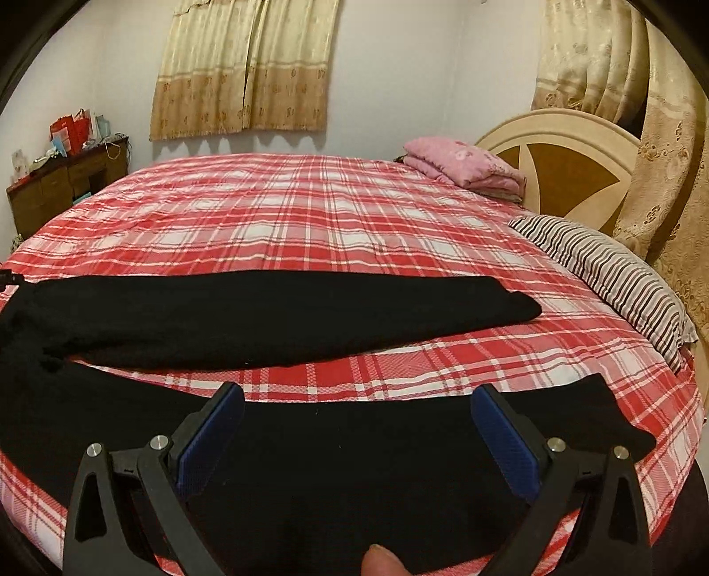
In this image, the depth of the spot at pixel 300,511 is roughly 125 mm.
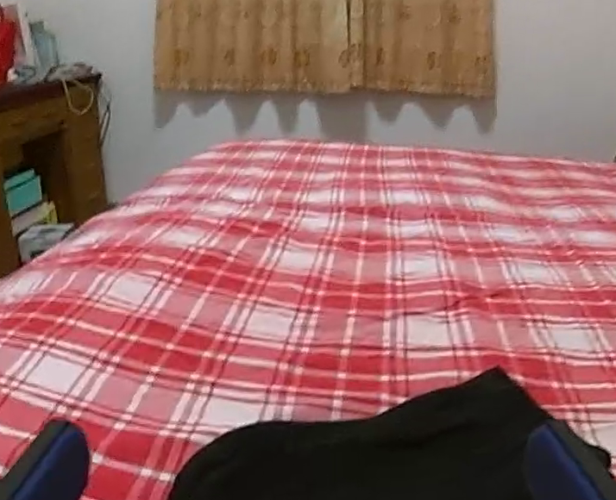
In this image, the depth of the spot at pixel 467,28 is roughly 2109 mm.
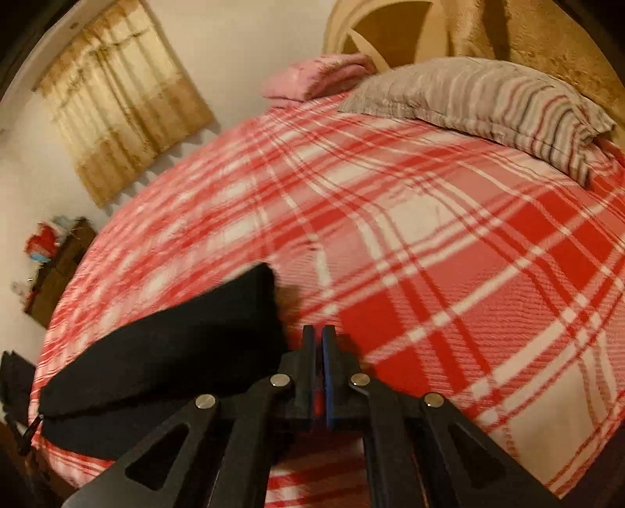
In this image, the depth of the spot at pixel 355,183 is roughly 268 mm.
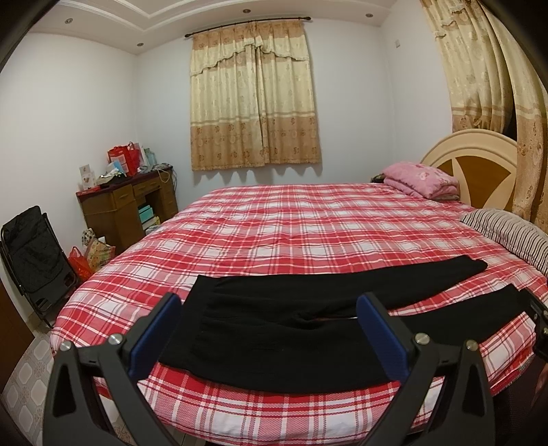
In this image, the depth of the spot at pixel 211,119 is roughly 2191 mm.
